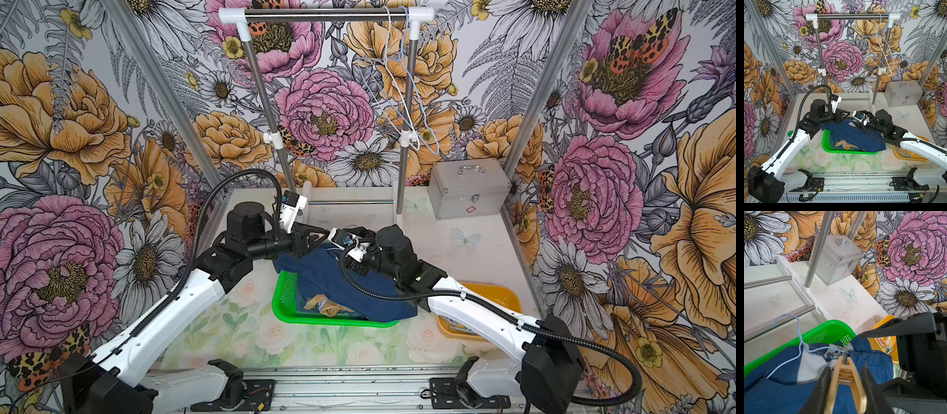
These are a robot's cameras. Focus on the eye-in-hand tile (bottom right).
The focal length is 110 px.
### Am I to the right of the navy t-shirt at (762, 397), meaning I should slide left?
yes

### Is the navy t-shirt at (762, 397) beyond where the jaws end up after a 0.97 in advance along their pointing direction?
yes

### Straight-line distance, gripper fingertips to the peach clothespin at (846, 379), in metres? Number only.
0.006

